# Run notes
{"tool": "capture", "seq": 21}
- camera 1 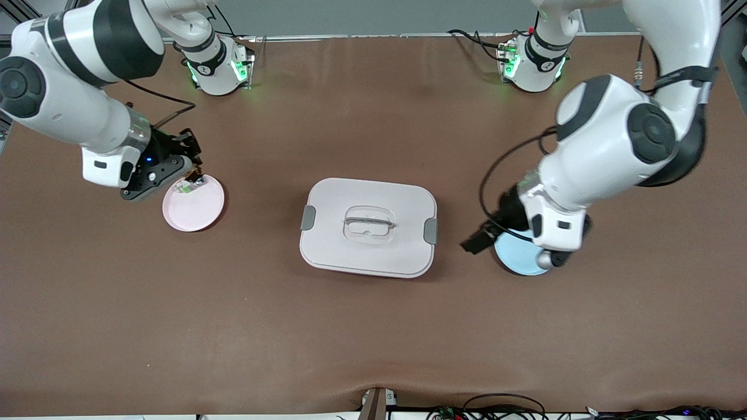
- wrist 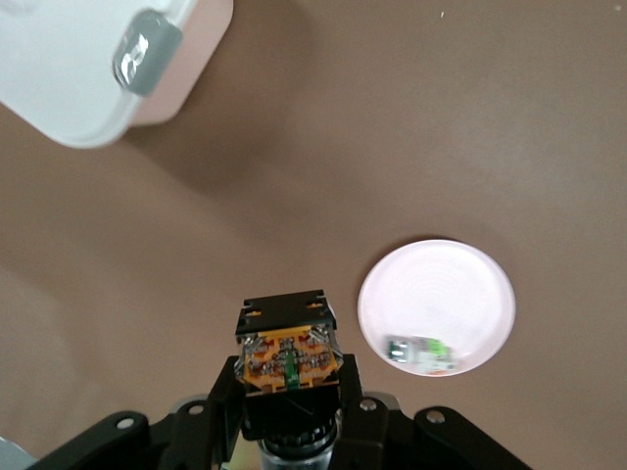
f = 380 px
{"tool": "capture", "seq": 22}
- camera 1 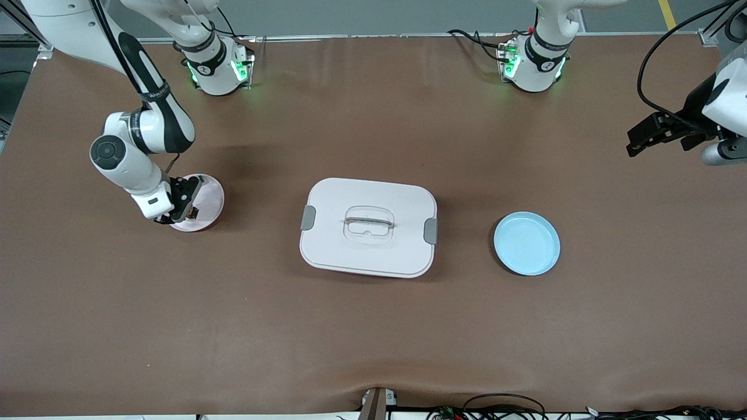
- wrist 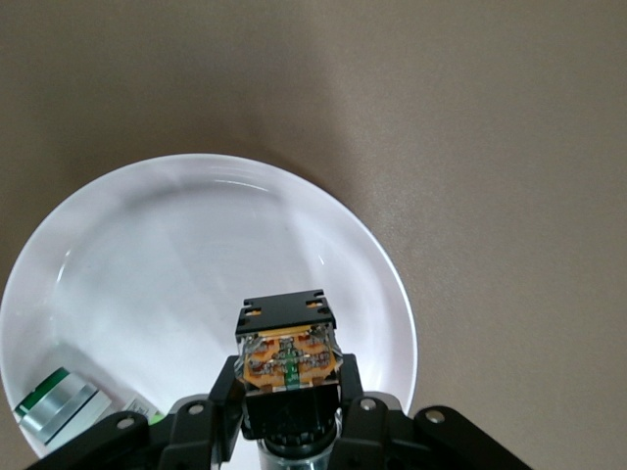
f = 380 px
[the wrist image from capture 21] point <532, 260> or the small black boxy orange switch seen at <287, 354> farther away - point <532, 260>
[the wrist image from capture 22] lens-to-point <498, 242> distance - 18.0 cm
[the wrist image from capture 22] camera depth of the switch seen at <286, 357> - 13.7 cm
